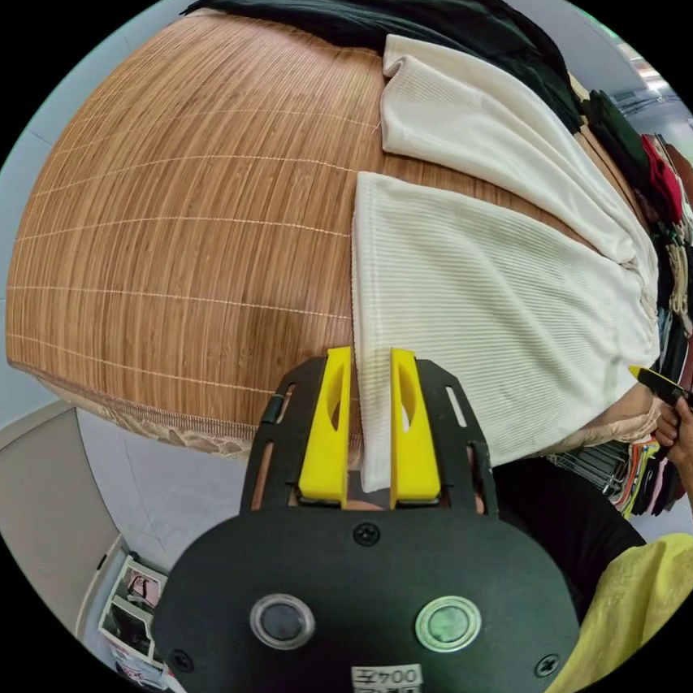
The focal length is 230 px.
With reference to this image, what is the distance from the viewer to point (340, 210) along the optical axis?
167 millimetres

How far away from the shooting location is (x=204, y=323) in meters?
0.16

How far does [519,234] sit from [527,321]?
0.09 meters

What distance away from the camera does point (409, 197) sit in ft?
0.51

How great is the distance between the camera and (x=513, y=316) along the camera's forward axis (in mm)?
179

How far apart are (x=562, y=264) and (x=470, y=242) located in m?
0.15

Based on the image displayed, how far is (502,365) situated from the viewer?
18.5 centimetres

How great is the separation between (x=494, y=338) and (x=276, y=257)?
19.9 centimetres

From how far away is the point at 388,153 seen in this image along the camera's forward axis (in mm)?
166

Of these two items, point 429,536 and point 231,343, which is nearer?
point 429,536

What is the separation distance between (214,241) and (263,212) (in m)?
0.04

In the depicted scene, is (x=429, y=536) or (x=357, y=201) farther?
(x=357, y=201)

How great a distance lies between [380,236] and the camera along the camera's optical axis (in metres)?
0.16

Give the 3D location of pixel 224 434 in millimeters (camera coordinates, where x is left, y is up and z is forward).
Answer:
(104, -72, 170)

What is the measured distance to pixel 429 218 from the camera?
0.531ft

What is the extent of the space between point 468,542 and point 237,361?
6.92 inches

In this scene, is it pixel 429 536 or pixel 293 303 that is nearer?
pixel 429 536

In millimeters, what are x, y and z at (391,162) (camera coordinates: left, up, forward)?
(-37, 169, 168)

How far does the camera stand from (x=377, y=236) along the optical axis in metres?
0.16

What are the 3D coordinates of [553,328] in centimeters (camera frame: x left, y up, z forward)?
(-23.5, 2.4, 19.3)

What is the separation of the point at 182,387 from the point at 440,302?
0.22 meters
